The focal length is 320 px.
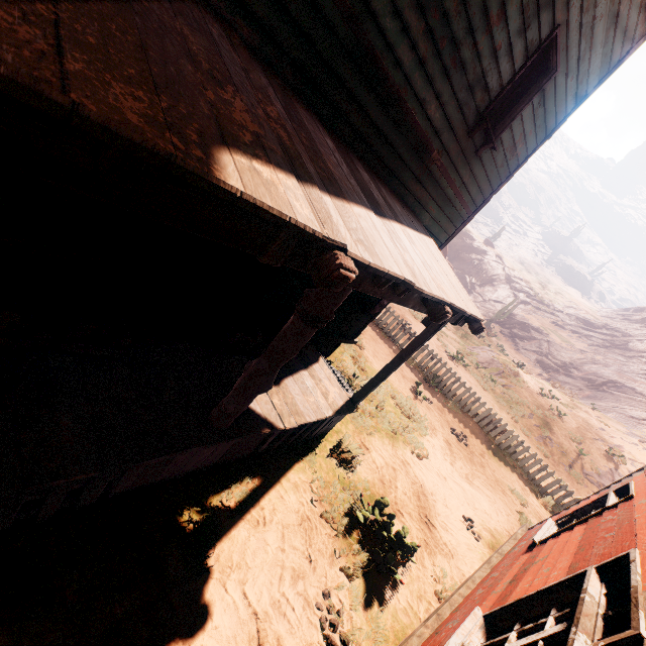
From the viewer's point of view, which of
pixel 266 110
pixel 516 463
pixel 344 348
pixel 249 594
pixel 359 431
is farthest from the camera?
pixel 516 463

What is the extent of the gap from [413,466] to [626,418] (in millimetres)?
28473

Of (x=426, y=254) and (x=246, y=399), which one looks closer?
(x=246, y=399)

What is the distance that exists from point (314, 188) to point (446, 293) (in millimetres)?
2190

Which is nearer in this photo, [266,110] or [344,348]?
[266,110]

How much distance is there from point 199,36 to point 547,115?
21.8 ft

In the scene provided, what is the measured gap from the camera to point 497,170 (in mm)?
6324

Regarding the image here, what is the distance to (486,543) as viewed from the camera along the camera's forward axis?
23.0 feet

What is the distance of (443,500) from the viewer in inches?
295

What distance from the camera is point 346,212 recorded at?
220 centimetres

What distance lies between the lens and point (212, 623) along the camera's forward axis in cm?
320

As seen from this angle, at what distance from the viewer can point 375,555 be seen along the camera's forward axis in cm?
486

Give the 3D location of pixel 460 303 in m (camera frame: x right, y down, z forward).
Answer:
(1.68, -0.24, 3.95)

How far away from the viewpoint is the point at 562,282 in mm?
70875

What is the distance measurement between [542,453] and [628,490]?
1213cm

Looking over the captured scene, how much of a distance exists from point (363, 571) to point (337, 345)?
501 cm

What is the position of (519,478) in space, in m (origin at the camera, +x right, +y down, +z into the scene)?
(6.71, 5.33, 11.05)

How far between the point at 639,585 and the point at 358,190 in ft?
10.8

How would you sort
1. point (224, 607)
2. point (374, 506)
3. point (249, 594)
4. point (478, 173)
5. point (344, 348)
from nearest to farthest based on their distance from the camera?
point (224, 607) < point (249, 594) < point (374, 506) < point (478, 173) < point (344, 348)

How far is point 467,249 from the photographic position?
58.2 meters

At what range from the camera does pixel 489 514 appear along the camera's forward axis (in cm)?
799

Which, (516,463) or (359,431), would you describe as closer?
(359,431)

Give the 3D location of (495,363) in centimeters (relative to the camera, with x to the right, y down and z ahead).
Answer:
(1158, 275, 2173)
